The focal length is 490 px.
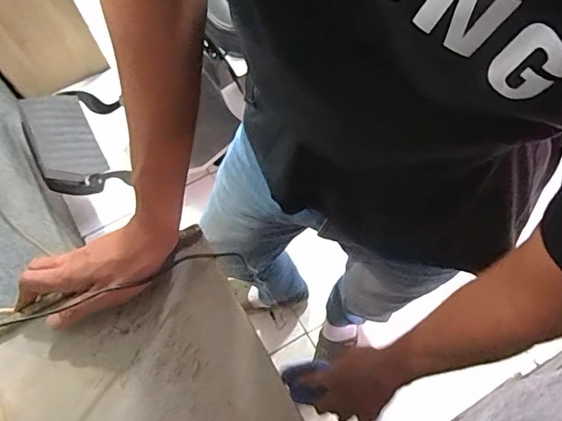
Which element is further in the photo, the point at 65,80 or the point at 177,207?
the point at 65,80

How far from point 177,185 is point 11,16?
126.6cm

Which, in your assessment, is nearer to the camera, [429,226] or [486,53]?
[486,53]

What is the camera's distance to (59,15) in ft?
4.999

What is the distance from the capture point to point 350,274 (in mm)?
826

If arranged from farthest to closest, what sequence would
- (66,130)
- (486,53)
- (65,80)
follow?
(65,80) → (66,130) → (486,53)

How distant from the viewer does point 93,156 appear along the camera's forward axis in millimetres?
1293

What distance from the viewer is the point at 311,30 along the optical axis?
29.0cm

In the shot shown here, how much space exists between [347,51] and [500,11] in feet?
0.334

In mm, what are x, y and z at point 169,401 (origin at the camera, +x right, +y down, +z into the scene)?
(-102, 179, 454)

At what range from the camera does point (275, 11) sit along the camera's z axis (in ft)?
0.957

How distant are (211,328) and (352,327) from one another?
33.97 inches

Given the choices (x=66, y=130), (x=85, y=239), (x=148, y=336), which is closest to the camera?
(x=148, y=336)

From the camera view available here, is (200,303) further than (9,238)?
No

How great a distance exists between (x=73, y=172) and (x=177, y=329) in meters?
0.906

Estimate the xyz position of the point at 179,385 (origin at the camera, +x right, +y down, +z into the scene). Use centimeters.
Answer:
(-9.4, 16.6, 46.0)

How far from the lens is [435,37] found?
9.14 inches

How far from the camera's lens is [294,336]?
1.358m

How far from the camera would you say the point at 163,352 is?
47.4 centimetres

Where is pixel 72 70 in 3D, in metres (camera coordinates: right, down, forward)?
(-0.670, -0.452, 1.670)

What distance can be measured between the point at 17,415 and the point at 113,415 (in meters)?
0.085

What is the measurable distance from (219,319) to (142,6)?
28.8cm

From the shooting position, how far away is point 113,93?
1.786 metres
